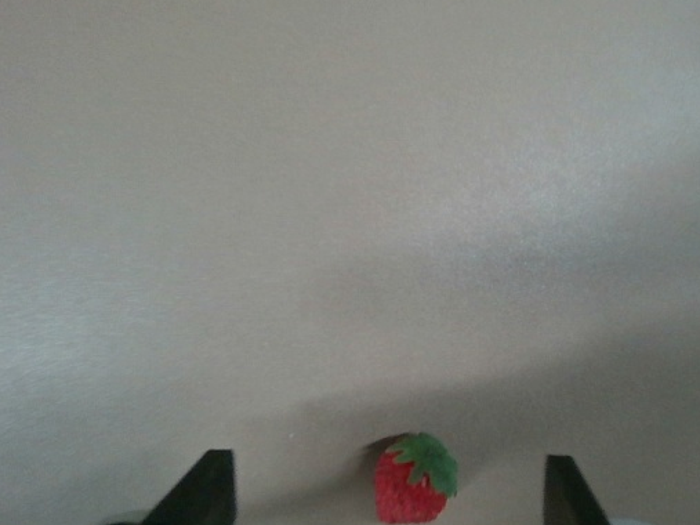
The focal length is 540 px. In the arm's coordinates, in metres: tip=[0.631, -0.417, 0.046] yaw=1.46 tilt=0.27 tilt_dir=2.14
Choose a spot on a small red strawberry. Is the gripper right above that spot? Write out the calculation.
Small red strawberry: pixel (414, 478)
Where the gripper would land: (375, 456)
Gap right in the picture ≈ 0.013 m
Gap up in the picture ≈ -0.006 m
Picture right, in the arm's axes = (cos(yaw), sin(yaw)) = (cos(1.46), sin(1.46)) = (0.111, 0.994)
Picture up, in the arm's axes = (-sin(yaw), cos(yaw)) = (-0.994, 0.111)
Move = gap right × picture right + gap up × picture up = 0.013 × (0.111, 0.994) + (-0.006) × (-0.994, 0.111) = (0.007, 0.012) m
Target = tip + move = (0.631, -0.417) + (0.007, 0.012) = (0.638, -0.405) m
Distance to move = √(0.007² + 0.012²) = 0.014 m
Lined up (within 0.02 m)? 0.014 < 0.02, so yes
